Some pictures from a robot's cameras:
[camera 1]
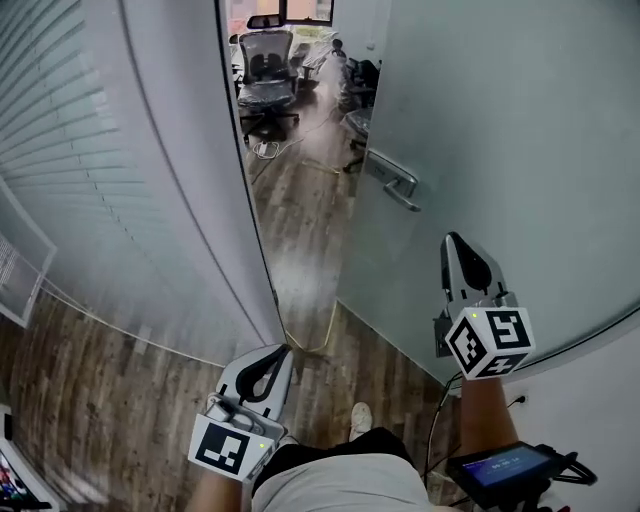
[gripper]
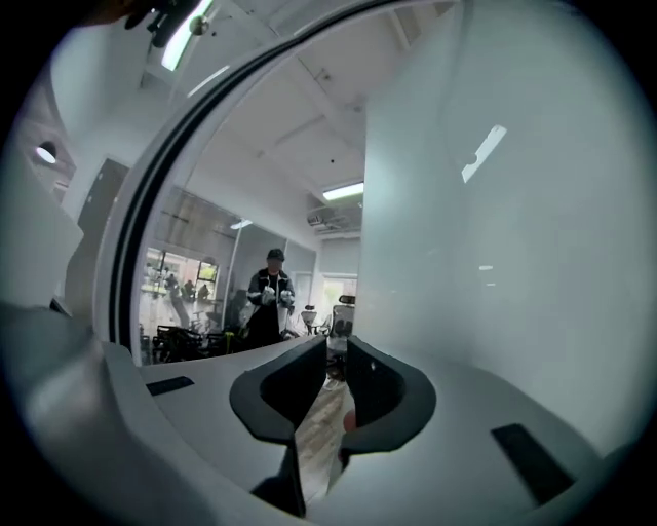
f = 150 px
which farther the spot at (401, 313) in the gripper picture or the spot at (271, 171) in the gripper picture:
the spot at (271, 171) in the gripper picture
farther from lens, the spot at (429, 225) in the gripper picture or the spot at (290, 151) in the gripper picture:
the spot at (290, 151) in the gripper picture
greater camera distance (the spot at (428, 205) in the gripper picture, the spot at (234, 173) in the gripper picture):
the spot at (234, 173) in the gripper picture
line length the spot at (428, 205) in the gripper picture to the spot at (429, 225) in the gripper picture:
1.6 inches
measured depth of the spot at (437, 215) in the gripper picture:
9.3 inches
